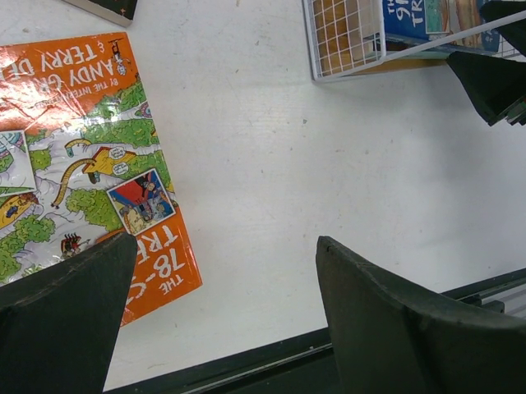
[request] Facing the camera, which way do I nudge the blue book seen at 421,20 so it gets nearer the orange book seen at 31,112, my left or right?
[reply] right
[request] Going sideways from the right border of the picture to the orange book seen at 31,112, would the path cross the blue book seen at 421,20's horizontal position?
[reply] yes
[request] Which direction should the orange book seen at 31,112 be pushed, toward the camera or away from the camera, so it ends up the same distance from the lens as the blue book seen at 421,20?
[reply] away from the camera
